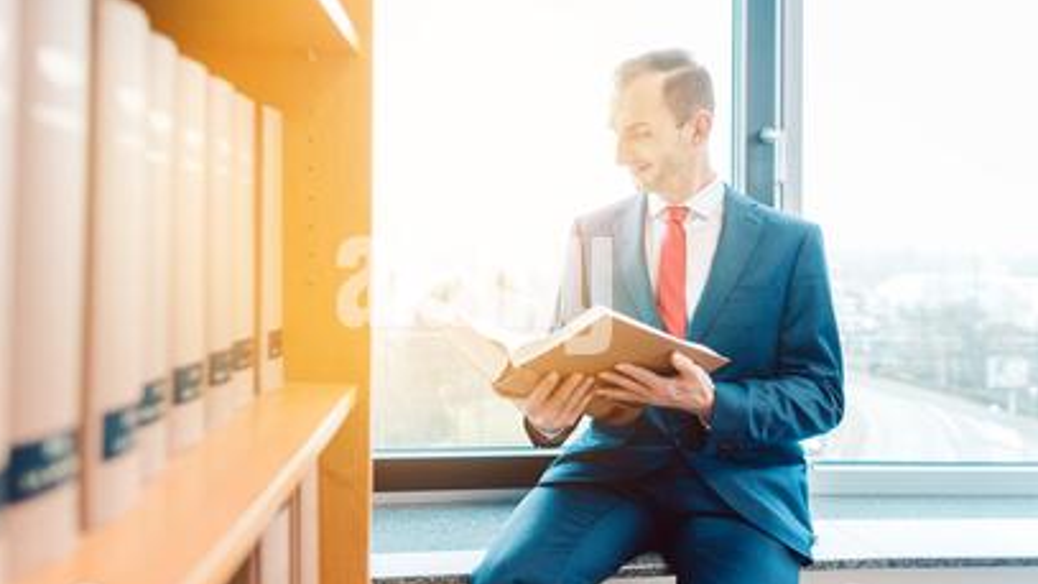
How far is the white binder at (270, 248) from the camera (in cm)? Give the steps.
Opposite edges: (270, 106), (268, 390)
Physical size ≈ 29.7 cm
Size in pixels = √((270 - 268)² + (390 - 106)²) = 284 px
Focal length ≈ 830 px
Depth = focal length · physical size / size in pixels = 830 · 29.7 / 284 = 86.8 cm
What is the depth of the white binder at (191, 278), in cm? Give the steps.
Opposite edges: (188, 60), (188, 448)
Physical size ≈ 28.2 cm
Size in pixels = 448 - 60 = 388 px
Depth = focal length · physical size / size in pixels = 830 · 28.2 / 388 = 60.3 cm
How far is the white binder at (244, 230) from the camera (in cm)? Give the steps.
Opposite edges: (244, 95), (242, 405)
Physical size ≈ 28.6 cm
Size in pixels = √((244 - 242)² + (405 - 95)²) = 310 px
Depth = focal length · physical size / size in pixels = 830 · 28.6 / 310 = 76.6 cm
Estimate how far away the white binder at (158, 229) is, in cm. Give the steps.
Opposite edges: (163, 35), (152, 478)
Physical size ≈ 29.1 cm
Size in pixels = √((163 - 152)² + (478 - 35)²) = 443 px
Depth = focal length · physical size / size in pixels = 830 · 29.1 / 443 = 54.5 cm
